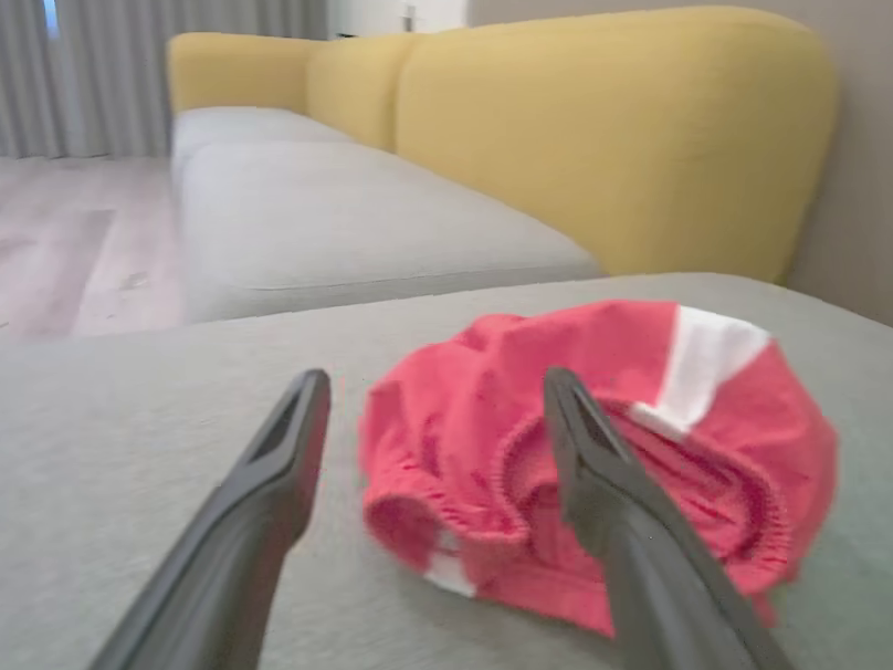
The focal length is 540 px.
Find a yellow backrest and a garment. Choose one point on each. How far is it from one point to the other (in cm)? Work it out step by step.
Yellow backrest: pixel (637, 123), depth ≈ 77.1 cm
Garment: pixel (681, 369), depth ≈ 20.5 cm
Difference in the image plane ≈ 38.2 cm
Depth difference = 77.1 - 20.5 = 56.6 cm
Straight-line distance = sqrt(difference in the image plane^2 + depth difference^2) = sqrt(38.2^2 + 56.6^2) = 68.3 cm
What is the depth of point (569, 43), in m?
0.91
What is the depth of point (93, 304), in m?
1.31
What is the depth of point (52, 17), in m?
2.77
